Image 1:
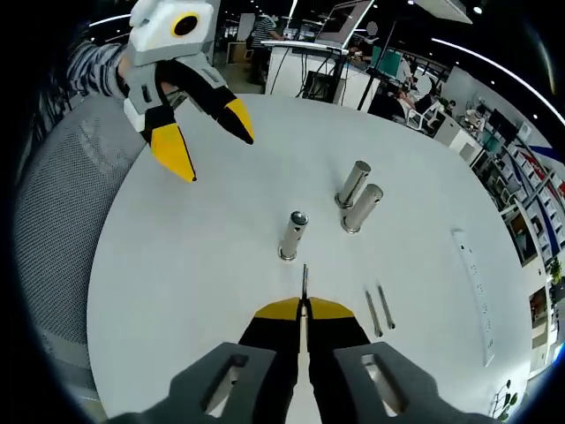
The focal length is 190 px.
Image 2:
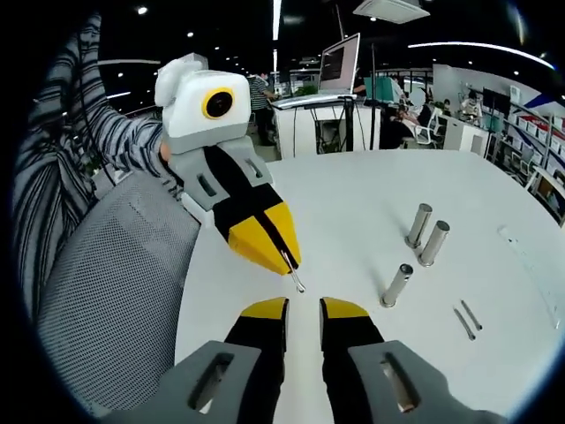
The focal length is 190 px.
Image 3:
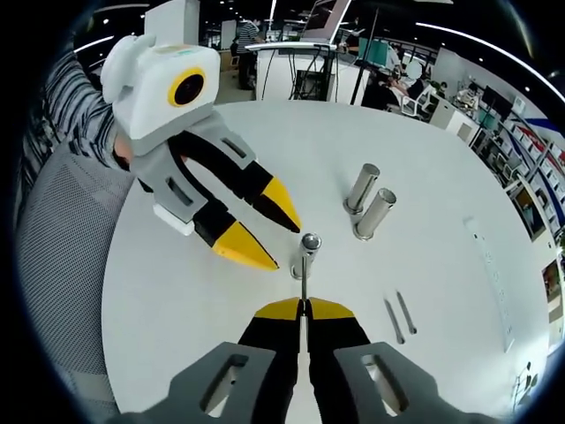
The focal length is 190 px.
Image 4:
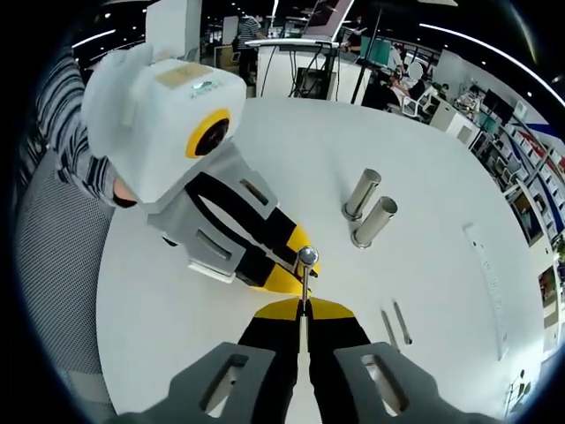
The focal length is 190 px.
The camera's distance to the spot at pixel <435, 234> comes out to 220 millimetres.
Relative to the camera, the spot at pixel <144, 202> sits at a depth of 68 millimetres.
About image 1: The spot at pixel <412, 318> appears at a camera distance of 163 millimetres.
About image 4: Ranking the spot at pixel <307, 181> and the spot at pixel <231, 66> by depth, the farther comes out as the spot at pixel <231, 66>.
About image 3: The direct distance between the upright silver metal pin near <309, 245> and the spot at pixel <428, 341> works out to 180 millimetres.
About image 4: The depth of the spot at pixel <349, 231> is 205 millimetres.
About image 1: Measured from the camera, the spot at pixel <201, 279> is 153 millimetres away.
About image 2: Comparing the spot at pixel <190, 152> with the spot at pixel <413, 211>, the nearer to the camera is the spot at pixel <190, 152>.
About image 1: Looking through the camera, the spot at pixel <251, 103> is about 383 millimetres away.
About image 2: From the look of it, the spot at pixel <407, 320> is 148 millimetres from the camera.
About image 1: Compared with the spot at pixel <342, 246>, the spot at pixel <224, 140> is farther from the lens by 74 millimetres.
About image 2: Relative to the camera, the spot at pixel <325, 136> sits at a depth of 2547 millimetres.
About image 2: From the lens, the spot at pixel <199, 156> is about 137 millimetres away.
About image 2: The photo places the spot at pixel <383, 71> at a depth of 3511 millimetres.
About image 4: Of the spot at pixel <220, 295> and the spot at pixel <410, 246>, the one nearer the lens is the spot at pixel <220, 295>.
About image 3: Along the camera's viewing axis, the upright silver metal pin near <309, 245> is 122 millimetres out.
